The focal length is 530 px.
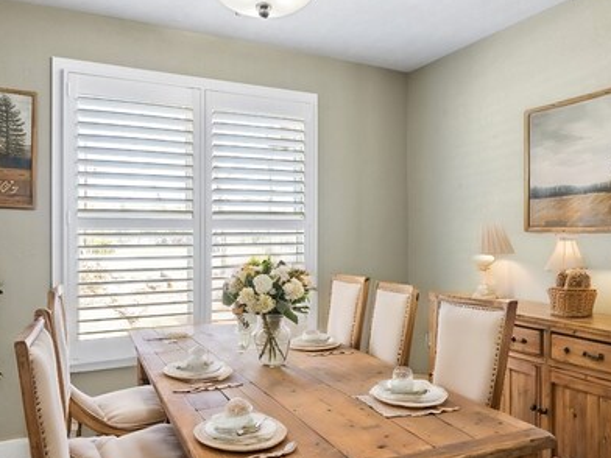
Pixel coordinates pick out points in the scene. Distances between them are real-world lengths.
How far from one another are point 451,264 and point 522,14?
1.77 metres

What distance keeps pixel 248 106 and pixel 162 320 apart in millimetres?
1597

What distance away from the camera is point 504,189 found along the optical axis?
3576 mm

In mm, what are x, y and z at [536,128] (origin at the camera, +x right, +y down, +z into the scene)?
(1436, -627, 3320)

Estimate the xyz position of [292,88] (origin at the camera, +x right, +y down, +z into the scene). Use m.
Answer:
(-0.10, -1.06, 3.97)

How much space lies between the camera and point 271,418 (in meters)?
1.64

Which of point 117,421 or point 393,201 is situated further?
point 393,201

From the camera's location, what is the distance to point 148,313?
11.3 ft

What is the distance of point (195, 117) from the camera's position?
3590 millimetres

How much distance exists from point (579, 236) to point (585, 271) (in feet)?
1.14

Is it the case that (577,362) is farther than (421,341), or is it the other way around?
(421,341)

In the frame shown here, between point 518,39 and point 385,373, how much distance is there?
2457mm

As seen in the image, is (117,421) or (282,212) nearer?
(117,421)

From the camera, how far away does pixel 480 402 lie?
1.99 meters

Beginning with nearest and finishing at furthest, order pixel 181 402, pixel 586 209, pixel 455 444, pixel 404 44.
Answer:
pixel 455 444
pixel 181 402
pixel 586 209
pixel 404 44

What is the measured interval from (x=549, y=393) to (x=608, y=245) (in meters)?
0.87

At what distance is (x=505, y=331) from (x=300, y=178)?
2.28m

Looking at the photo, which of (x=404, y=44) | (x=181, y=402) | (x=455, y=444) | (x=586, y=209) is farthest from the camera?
(x=404, y=44)

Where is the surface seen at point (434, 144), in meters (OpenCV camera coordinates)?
(1.01, -0.67, 4.21)

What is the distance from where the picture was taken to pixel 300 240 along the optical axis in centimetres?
403

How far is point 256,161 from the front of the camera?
3.82 meters

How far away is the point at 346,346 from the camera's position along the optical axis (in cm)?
275

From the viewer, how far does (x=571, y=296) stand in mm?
2708
